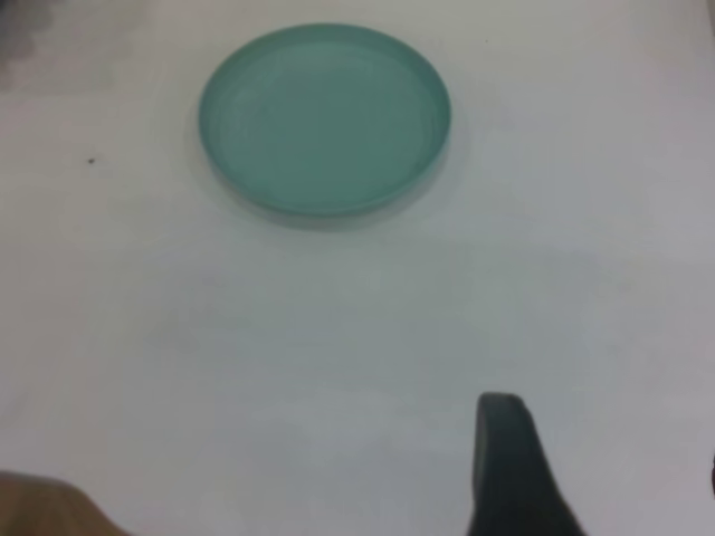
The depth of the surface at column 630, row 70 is 0.595m.
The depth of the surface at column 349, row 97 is 0.566m.
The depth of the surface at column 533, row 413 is 0.442m.
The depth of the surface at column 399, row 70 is 0.578m.
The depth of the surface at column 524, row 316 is 0.476m.
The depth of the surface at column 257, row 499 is 0.414m.
